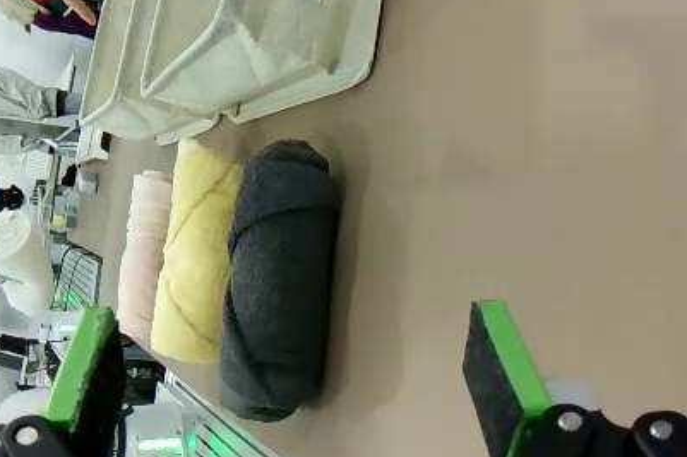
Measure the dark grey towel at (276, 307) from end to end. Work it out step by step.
Real size ≈ 22.1 cm
Opposite edges: (267, 422), (291, 141)
Size in the image = √((291 − 267)² + (422 − 141)²) = 282 px
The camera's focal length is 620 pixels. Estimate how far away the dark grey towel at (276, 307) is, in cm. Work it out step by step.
Distance from the camera = focal length × real size ÷ size in the image = 620 × 22.1 ÷ 282 = 48.6 cm
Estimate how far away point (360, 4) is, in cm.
49.6
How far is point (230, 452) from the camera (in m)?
0.903
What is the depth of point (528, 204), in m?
0.331
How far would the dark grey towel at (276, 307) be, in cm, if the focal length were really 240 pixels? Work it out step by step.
Distance from the camera = focal length × real size ÷ size in the image = 240 × 22.1 ÷ 282 = 18.8 cm
